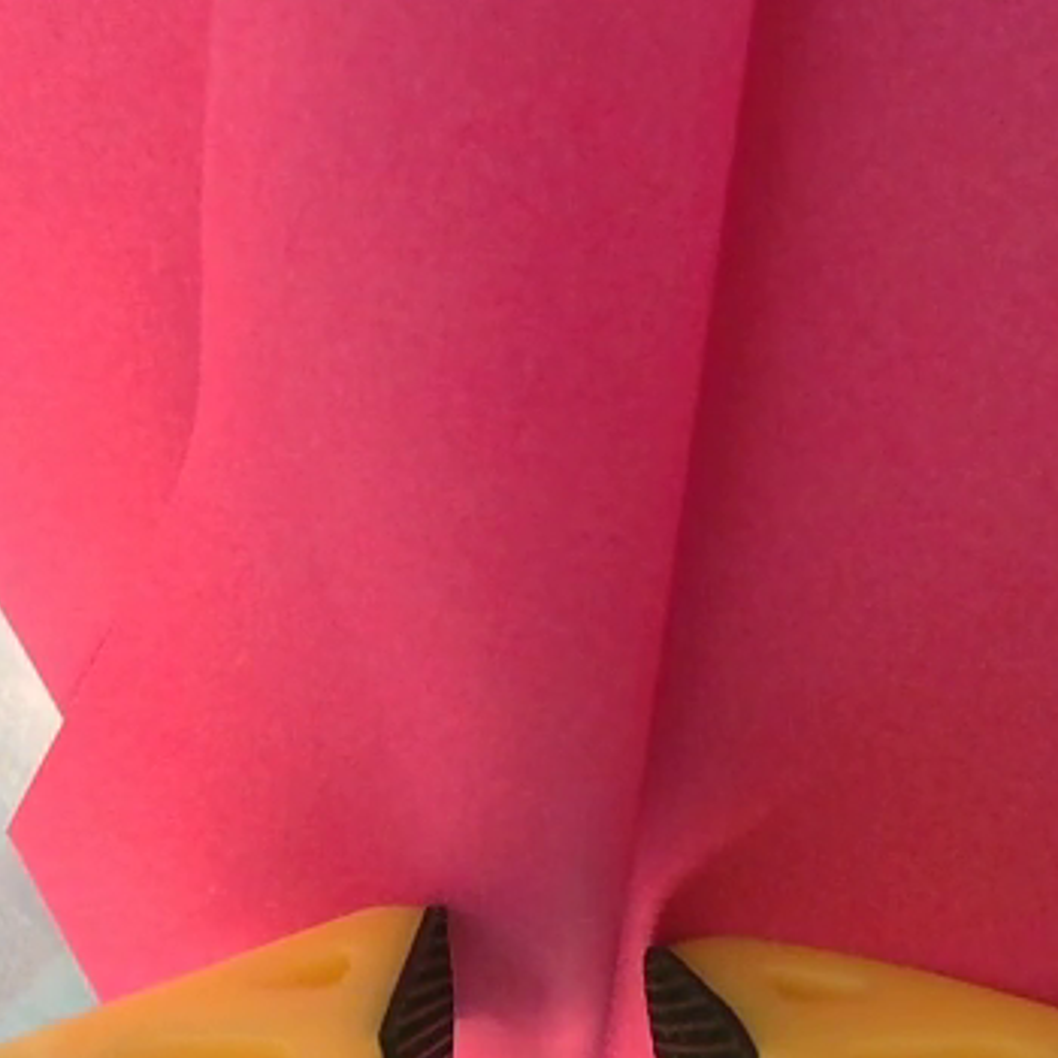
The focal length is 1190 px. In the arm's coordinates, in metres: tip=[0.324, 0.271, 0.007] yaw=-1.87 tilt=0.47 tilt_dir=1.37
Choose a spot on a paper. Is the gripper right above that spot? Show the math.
Paper: pixel (787, 473)
Where the gripper would land: (572, 963)
Offset right in the picture ≈ 0.014 m
Offset up in the picture ≈ 0.046 m
Picture right, in the arm's axes = (cos(yaw), sin(yaw)) = (cos(-1.87), sin(-1.87)) = (-0.295, -0.956)
Picture up, in the arm's axes = (-sin(yaw), cos(yaw)) = (0.956, -0.295)
Move = offset right × picture right + offset up × picture up = 0.014 × (-0.295, -0.956) + 0.046 × (0.956, -0.295) = (0.040, -0.027) m
New position = tip + move = (0.324, 0.271) + (0.040, -0.027) = (0.364, 0.244) m
Distance to move = √(0.040² + (-0.027)²) = 0.048 m
Lined up (within 0.02 m)? 0.048 ≥ 0.02, so no
